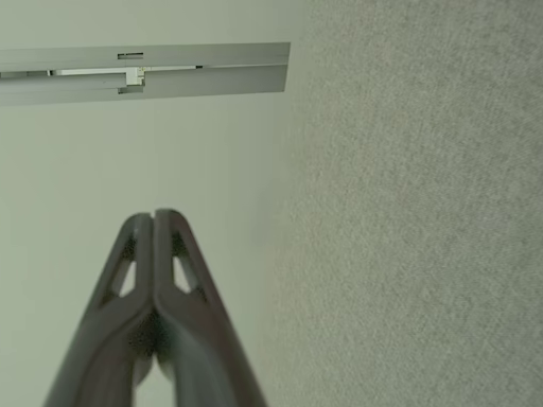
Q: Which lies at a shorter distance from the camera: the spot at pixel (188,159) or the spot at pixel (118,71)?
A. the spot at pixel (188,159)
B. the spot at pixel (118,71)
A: B
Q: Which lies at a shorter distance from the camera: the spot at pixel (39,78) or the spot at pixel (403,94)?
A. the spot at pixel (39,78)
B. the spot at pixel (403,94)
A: B
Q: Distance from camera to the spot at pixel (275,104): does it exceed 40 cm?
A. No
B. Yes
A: B
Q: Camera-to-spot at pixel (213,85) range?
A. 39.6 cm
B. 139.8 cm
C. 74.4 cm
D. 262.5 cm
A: C
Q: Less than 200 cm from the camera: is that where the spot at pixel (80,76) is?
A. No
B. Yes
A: B
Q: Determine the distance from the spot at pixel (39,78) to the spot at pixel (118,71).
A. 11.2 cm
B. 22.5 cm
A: A
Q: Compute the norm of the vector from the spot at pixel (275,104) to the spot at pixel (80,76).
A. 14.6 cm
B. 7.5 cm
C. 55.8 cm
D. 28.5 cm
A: D
